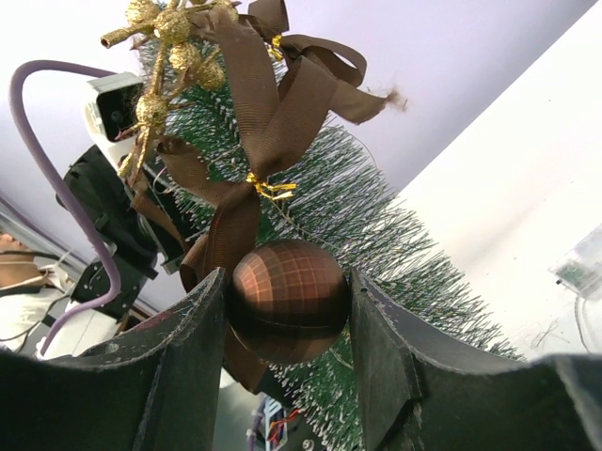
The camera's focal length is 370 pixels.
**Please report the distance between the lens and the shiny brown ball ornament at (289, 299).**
12.2 centimetres

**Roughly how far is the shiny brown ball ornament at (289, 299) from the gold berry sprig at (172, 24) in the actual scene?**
11.6 centimetres

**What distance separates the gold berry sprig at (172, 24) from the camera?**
14.4 centimetres

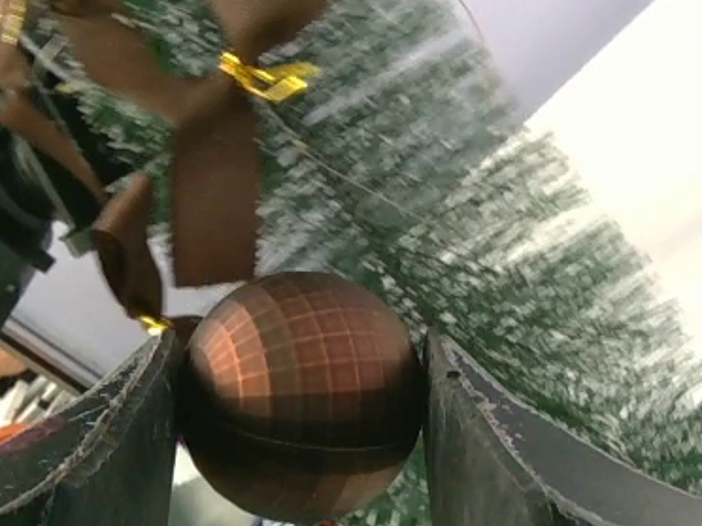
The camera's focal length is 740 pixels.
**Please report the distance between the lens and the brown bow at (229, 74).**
15.0 centimetres

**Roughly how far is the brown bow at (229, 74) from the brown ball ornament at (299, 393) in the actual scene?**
6.8 centimetres

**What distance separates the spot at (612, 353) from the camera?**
21.7 centimetres

